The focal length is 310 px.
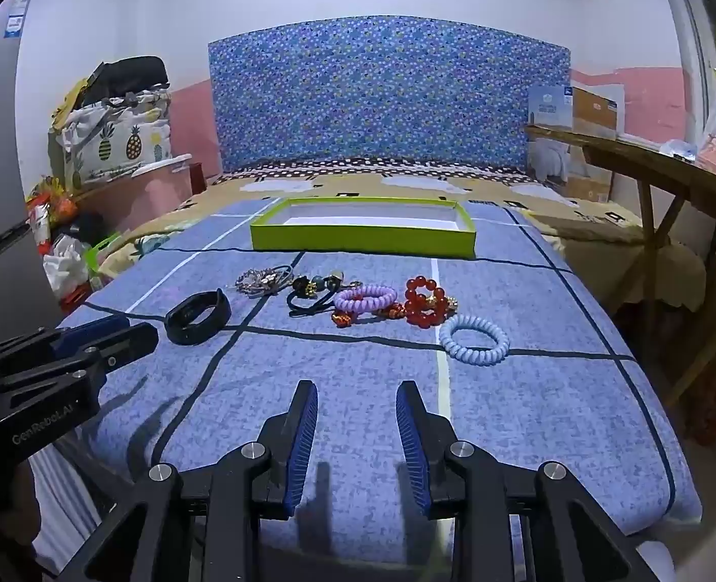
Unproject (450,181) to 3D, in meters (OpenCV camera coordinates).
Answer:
(0.376, -0.451, 1.189)

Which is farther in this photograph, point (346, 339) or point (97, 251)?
point (97, 251)

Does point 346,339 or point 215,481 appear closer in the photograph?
point 215,481

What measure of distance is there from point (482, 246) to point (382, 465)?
1.062 ft

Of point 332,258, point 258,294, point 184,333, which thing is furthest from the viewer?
point 332,258

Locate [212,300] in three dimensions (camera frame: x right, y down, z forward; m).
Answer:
(-0.136, 0.007, 0.272)

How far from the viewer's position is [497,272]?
0.32 meters

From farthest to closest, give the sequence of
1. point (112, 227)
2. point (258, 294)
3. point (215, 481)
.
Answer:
point (112, 227) > point (258, 294) > point (215, 481)

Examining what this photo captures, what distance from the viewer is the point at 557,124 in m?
1.04

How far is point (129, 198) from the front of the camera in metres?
0.97

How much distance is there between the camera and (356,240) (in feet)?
1.19

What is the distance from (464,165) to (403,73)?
56.8 centimetres

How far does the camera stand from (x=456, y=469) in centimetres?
6.8

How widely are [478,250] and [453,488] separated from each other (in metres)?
0.35

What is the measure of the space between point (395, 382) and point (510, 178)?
1.49m

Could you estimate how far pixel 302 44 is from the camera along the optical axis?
121.6 cm

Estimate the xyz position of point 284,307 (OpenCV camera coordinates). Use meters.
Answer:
(-0.065, 0.014, 0.270)

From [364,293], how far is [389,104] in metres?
1.45

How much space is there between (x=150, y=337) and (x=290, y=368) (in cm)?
9.3

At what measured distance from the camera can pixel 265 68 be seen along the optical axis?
128.7 centimetres

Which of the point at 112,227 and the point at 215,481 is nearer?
the point at 215,481

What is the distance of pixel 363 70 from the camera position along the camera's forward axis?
50.65 inches

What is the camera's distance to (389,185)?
107.6 centimetres
